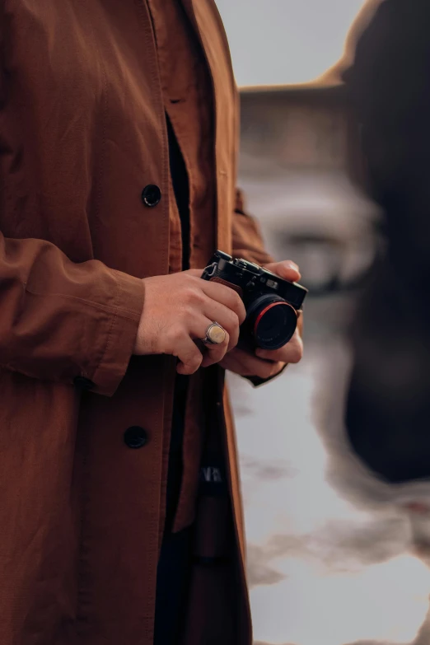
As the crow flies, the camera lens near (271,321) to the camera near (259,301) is 0.028 metres.
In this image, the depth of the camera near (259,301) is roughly 1.032 metres.
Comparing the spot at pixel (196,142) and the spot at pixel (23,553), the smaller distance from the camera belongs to the spot at pixel (23,553).
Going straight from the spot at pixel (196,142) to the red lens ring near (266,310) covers 0.211 metres.
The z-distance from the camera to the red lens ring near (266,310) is 1.030 metres.
